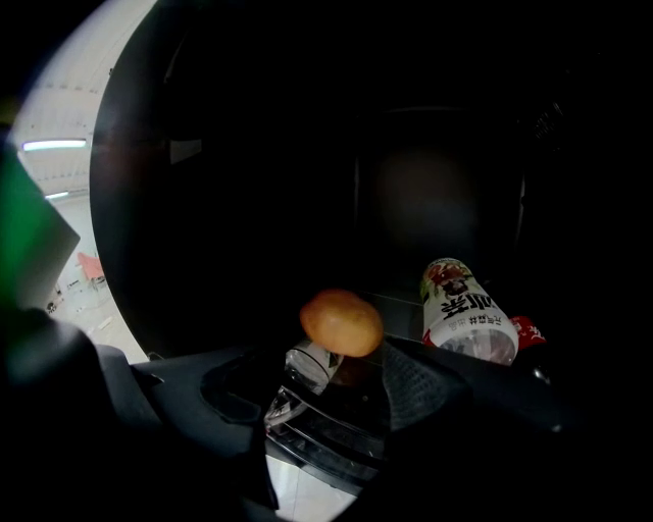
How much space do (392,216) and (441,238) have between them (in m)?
0.10

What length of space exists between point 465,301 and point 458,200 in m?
0.20

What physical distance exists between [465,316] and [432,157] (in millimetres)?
263

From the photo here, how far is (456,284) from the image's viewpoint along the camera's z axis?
0.14 metres

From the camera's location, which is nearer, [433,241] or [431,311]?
[431,311]

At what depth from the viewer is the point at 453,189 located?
0.20 metres

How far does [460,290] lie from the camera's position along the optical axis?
13.1 cm

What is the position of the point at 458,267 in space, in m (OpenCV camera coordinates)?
(0.180, 0.006, 0.175)

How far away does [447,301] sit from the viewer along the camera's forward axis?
0.13 metres

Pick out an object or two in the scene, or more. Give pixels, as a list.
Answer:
- orange fruit (343, 322)
- labelled bottle (470, 310)

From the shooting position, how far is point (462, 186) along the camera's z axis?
0.642ft

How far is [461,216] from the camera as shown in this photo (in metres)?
0.21

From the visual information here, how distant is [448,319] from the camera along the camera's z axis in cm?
10.9

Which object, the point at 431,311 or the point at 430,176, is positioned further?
the point at 430,176

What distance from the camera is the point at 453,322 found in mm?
103

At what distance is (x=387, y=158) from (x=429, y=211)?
0.13 metres

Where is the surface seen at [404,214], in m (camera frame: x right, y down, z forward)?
(0.145, -0.091, 0.266)
